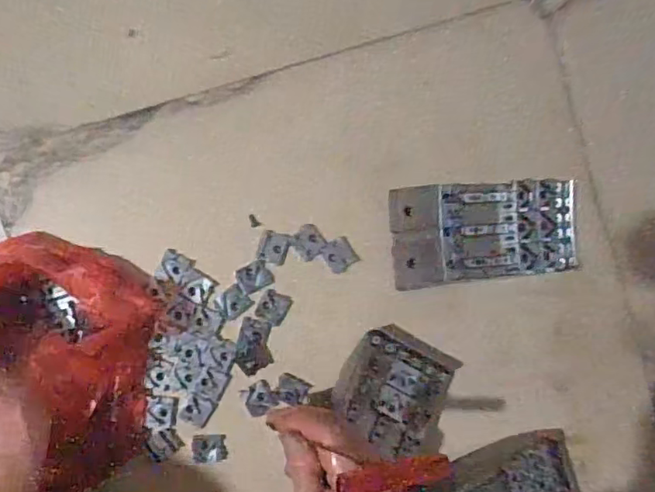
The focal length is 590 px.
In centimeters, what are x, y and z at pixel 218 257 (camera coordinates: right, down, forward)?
(-9.3, 1.0, 49.2)

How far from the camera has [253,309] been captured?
1.617ft

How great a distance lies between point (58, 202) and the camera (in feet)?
1.562

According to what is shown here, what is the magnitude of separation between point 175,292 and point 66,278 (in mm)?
87

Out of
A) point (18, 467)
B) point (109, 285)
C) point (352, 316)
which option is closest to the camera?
point (18, 467)

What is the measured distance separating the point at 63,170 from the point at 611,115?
0.479 m

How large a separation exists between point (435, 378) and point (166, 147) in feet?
0.968

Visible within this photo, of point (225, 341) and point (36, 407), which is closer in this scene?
point (36, 407)

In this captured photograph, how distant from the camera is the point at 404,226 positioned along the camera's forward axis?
1.644 ft

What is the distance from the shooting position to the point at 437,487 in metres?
0.466

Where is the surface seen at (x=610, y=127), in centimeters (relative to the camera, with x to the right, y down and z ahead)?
(25.0, -10.3, 56.2)

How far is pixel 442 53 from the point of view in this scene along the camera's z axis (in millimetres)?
537

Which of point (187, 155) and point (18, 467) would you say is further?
point (187, 155)

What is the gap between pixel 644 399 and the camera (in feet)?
1.861

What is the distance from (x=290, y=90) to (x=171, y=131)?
10.7 centimetres

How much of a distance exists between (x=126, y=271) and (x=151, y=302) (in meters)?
0.032

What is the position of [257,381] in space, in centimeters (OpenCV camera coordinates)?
(-6.0, 11.6, 48.9)

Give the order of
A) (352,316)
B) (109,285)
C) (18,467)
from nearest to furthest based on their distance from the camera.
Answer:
(18,467), (109,285), (352,316)

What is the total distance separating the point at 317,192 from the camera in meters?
0.515

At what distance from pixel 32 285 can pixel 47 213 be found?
0.256 feet

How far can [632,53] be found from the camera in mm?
550

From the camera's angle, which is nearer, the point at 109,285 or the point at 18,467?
the point at 18,467

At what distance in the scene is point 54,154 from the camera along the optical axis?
1.572 feet
